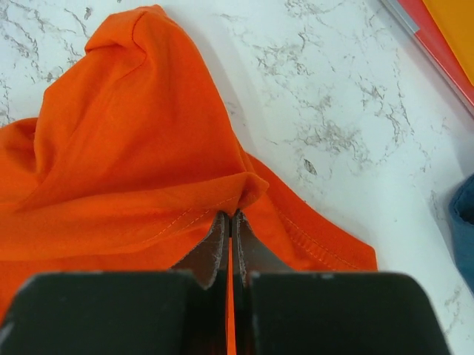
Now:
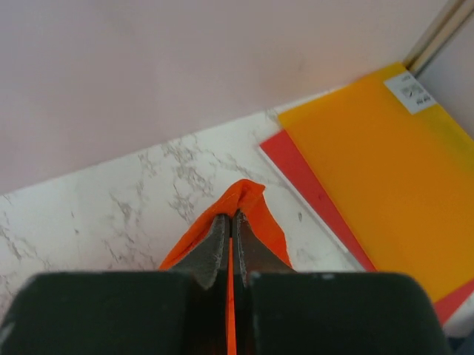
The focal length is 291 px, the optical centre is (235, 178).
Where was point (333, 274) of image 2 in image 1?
on the gripper
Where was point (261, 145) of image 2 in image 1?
out of view
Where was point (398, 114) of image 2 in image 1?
out of view
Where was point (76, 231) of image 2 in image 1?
out of view
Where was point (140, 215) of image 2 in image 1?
out of view
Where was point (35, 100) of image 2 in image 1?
out of view
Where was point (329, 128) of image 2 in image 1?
out of view
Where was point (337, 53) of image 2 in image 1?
out of view
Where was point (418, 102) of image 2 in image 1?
out of view
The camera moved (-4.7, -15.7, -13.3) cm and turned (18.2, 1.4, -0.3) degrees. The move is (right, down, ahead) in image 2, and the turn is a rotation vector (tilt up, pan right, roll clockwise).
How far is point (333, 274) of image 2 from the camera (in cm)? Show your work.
Match in image 1: it moves with the camera, so can't triangulate
Estimated depth ~ 3.4 cm
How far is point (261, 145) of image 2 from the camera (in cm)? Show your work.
Match in image 1: out of view, so can't triangulate
Estimated depth ~ 42.0 cm
